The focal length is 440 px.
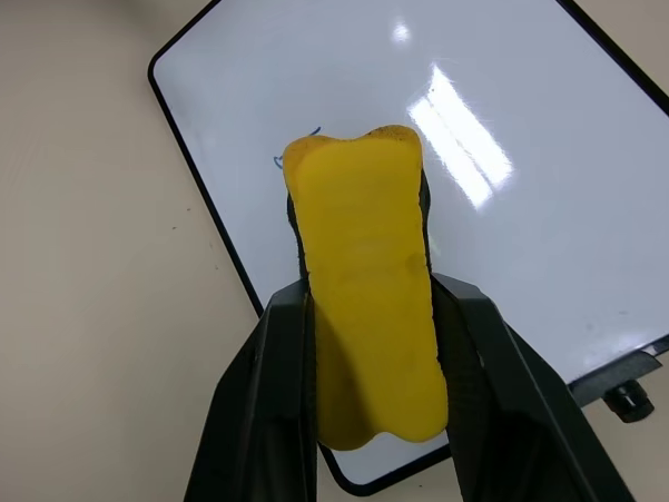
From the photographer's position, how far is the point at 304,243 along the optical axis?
0.302 feet

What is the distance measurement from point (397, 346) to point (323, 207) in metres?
0.032

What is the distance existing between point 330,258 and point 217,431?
4.0 centimetres

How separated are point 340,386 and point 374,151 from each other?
49mm

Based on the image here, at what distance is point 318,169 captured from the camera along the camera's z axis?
0.094 meters

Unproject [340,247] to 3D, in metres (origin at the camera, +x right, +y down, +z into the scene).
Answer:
(0.001, -0.001, 0.089)

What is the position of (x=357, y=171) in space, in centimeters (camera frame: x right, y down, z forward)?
(0.5, -1.7, 9.3)

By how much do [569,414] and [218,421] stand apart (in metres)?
0.051

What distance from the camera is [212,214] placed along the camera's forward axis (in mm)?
251

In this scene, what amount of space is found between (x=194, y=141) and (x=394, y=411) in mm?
226

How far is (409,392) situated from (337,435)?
0.017m

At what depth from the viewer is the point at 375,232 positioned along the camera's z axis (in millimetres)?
89

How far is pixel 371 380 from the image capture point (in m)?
0.083

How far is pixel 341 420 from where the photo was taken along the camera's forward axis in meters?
0.085

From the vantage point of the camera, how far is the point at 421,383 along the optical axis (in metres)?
0.082

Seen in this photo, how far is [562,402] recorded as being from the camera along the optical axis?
0.064 metres

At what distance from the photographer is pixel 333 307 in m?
0.087

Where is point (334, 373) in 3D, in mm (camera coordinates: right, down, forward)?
(0, 24, 85)
